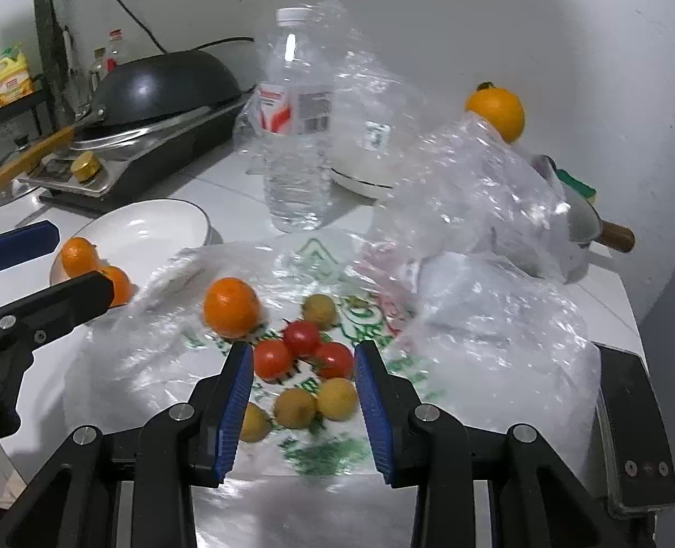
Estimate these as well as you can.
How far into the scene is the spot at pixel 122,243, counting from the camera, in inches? 12.6 inches
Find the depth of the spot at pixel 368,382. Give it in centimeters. 10.0 centimeters
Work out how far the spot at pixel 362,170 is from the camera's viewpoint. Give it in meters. 0.372 meters
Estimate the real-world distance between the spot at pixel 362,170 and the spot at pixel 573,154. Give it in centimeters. 43.1 centimeters
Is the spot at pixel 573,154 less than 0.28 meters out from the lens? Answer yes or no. no
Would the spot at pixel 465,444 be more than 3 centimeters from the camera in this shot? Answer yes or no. yes
